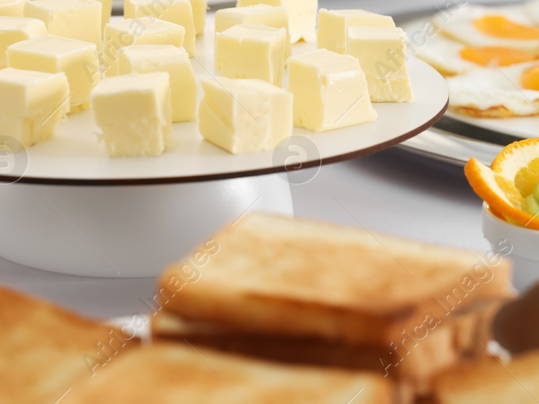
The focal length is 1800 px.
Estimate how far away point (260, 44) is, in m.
0.759
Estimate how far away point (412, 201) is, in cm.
81.0
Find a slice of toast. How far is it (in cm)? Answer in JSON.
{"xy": [328, 283], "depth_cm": 62.8}
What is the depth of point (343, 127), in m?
0.739
